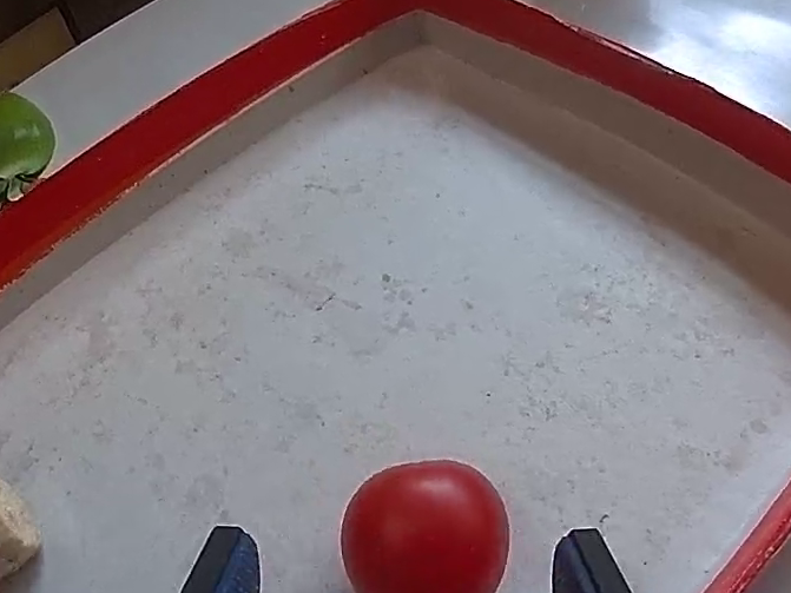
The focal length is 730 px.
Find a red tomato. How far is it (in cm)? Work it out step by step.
Location: (424, 533)
Edge pixels: (341, 545), (508, 545)
Size in pixels = 508 − 341 = 167 px
Actual size ≈ 3.1 cm
Depth = focal length × actual size ÷ size in pixels = 730 × 3.1 ÷ 167 = 13.6 cm
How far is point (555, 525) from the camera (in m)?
0.150
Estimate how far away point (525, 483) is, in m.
0.156
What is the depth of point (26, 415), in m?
0.187
